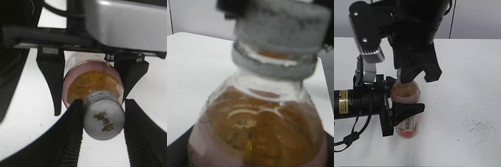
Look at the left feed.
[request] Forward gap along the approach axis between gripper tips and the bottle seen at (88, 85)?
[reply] Around 0.030 m
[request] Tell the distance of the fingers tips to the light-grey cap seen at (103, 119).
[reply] Around 0.014 m
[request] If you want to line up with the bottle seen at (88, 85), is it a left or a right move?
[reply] Left
